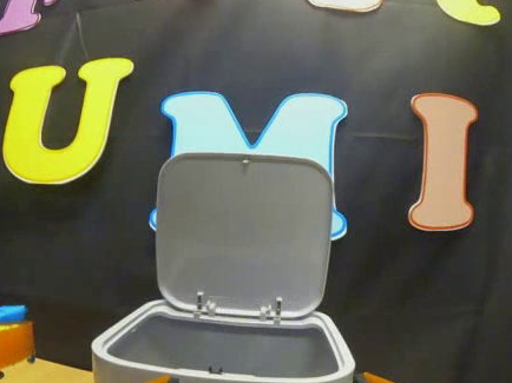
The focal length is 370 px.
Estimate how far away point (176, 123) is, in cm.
63.7
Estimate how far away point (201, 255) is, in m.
0.408
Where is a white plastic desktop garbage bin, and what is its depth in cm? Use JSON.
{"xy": [232, 332], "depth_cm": 41.9}
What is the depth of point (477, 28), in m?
0.657
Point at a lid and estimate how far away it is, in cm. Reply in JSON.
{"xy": [243, 203], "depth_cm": 39.6}
